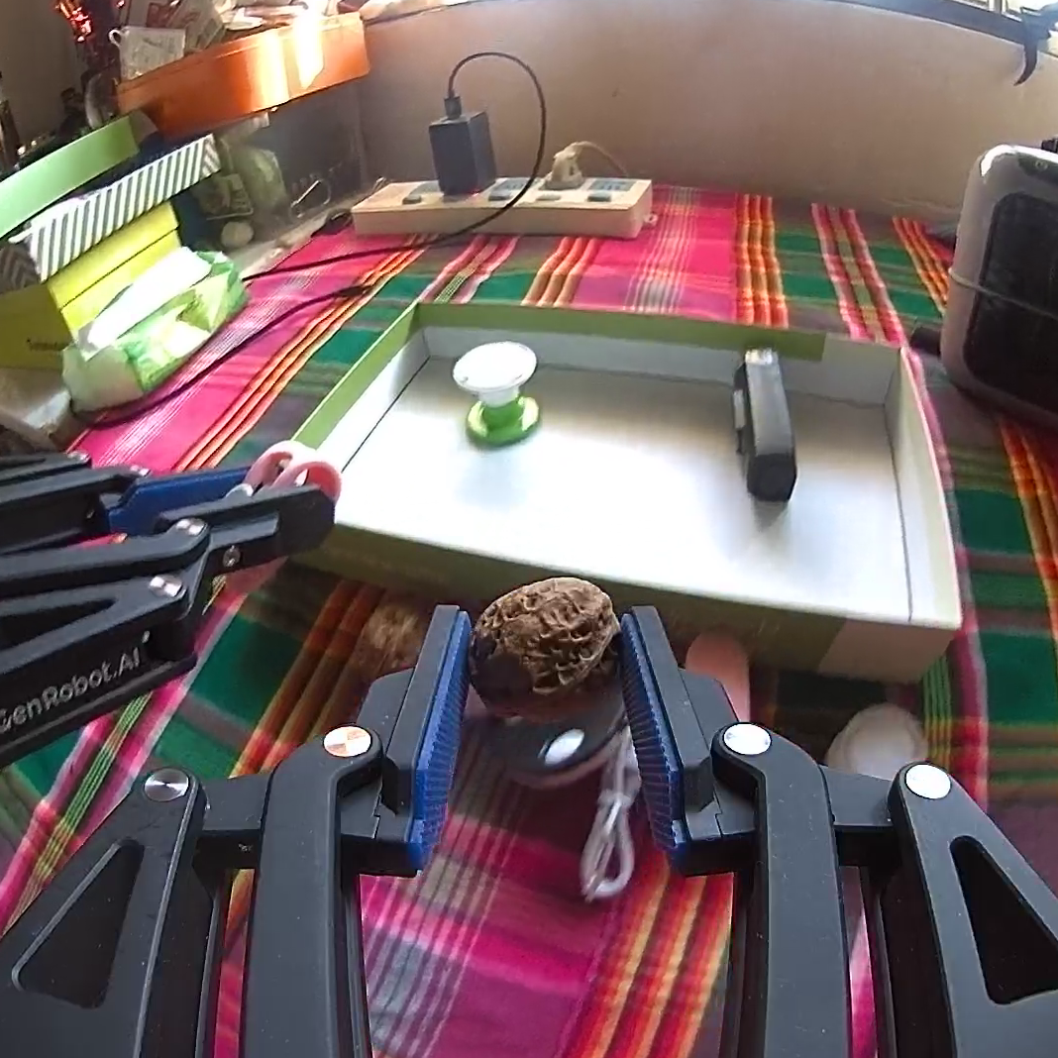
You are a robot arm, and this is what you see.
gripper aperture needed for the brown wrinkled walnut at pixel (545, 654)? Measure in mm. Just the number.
27

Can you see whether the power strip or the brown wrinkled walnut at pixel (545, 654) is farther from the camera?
power strip

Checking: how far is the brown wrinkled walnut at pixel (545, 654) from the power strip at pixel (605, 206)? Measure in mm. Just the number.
386

